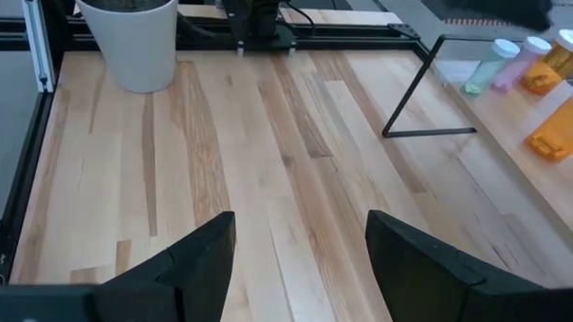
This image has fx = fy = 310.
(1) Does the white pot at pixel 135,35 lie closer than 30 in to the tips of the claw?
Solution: Yes.
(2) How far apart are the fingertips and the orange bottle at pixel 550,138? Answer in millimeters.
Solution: 340 mm.
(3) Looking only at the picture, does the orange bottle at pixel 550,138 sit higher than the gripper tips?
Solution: Yes.
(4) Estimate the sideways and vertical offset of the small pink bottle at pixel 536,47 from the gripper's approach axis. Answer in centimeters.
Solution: Right 28.2 cm, then up 6.6 cm.
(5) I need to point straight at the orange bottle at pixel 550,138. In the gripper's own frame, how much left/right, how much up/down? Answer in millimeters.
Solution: Right 270 mm, then down 21 mm.
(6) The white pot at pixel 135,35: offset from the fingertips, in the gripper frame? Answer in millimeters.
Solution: Left 195 mm, then up 82 mm, then forward 348 mm.
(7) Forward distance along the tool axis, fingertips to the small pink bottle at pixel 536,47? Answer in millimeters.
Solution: 273 mm.
